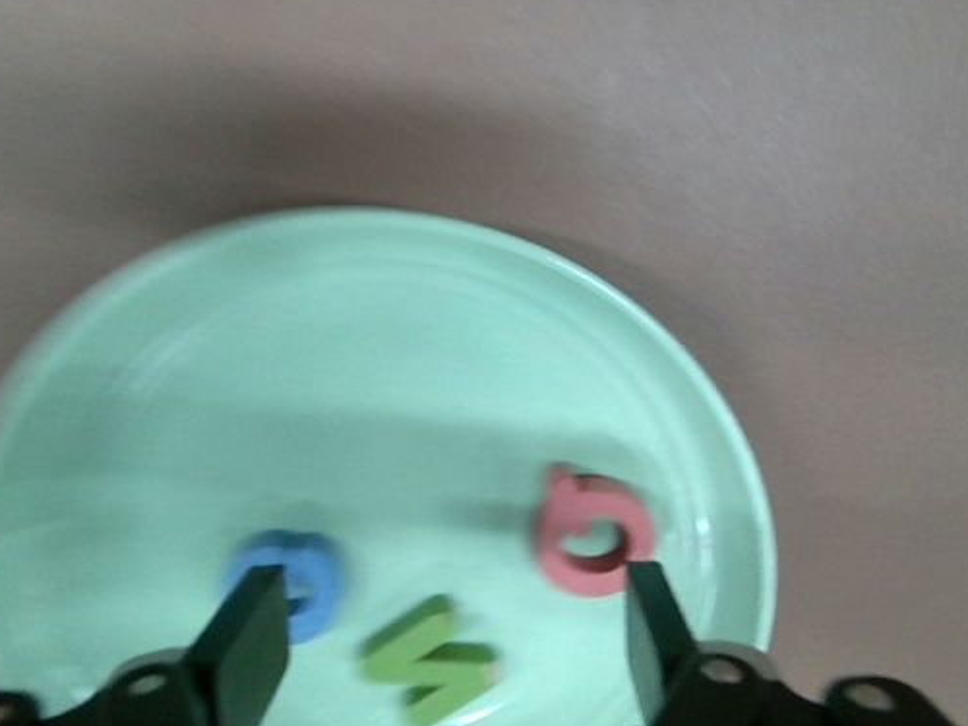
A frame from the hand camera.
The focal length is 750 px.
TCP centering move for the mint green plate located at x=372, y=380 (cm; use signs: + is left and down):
2.2, -4.0
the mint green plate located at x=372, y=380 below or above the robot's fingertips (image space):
above
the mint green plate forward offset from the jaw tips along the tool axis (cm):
3.2
